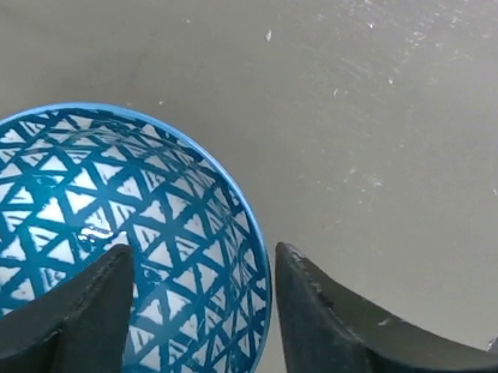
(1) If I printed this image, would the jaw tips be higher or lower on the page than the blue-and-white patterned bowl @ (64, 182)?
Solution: The jaw tips are lower in the image.
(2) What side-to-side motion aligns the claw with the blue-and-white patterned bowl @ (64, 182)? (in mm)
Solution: 52 mm left, approximately.
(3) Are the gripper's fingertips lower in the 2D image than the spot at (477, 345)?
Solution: No.
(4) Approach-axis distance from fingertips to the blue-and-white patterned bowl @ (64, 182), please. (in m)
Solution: Still 0.034 m.
